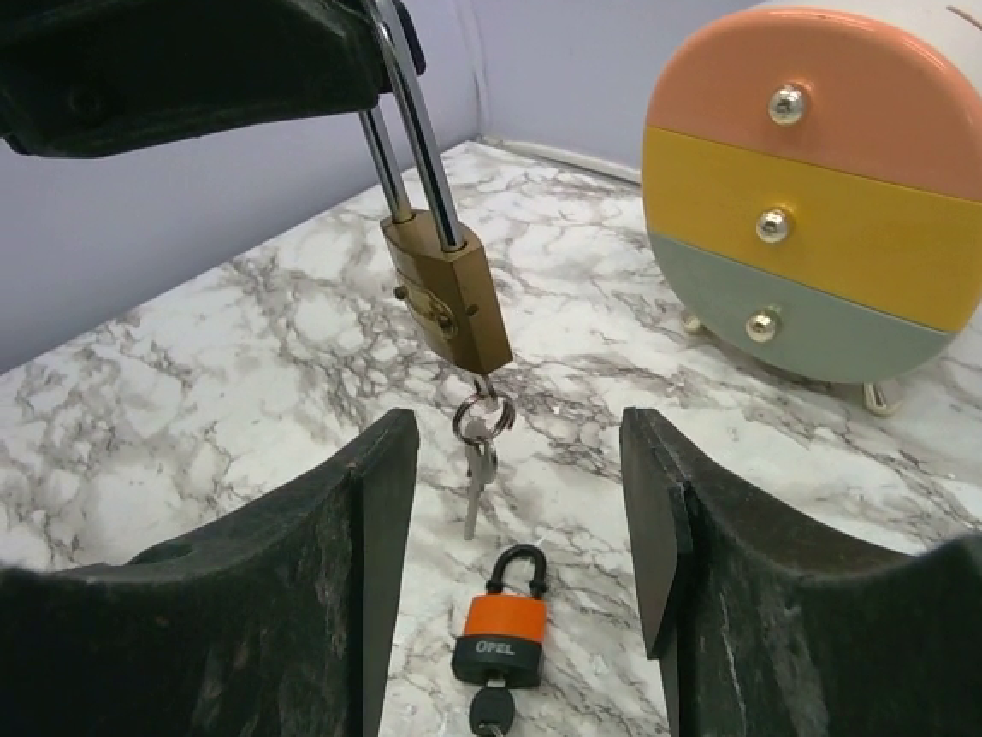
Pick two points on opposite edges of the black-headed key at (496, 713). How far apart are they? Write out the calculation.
Physical size ≈ 2.2 cm
Edges: (469, 713), (514, 713)
Apparent size = 514 − 469 = 45 px
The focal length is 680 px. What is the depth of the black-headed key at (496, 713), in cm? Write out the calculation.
Depth = focal length × physical size / apparent size = 680 × 2.2 / 45 = 33.2 cm
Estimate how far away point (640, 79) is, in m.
0.723
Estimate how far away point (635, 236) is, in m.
0.679
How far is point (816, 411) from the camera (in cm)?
46.8
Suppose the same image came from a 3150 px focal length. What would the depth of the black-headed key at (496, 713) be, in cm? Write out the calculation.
Depth = focal length × physical size / apparent size = 3150 × 2.2 / 45 = 154.0 cm
